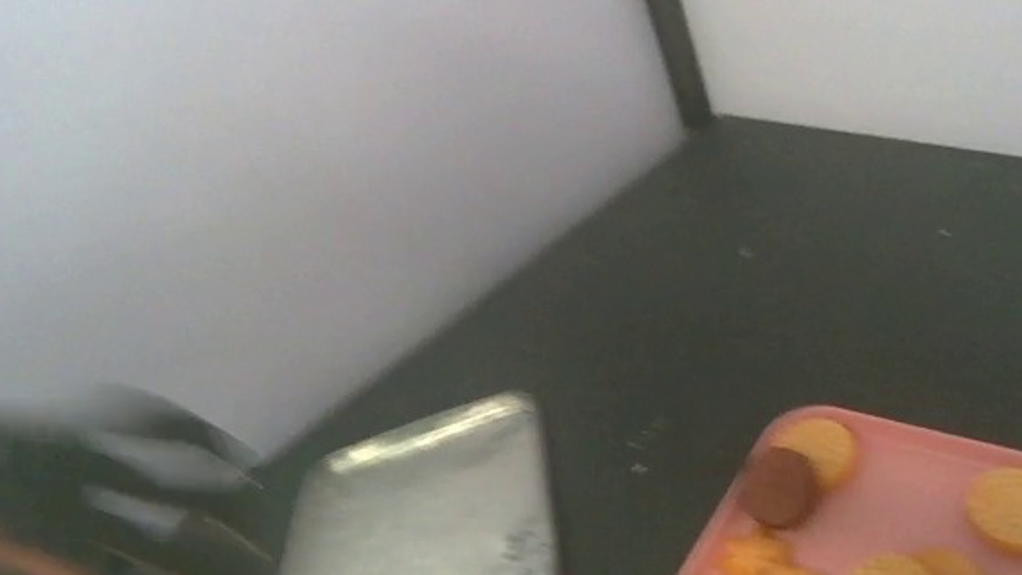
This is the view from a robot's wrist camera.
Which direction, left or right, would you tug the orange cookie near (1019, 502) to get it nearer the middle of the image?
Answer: left
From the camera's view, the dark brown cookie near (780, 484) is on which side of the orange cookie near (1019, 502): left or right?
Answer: left
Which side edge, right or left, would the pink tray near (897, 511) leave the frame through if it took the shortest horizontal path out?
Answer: right
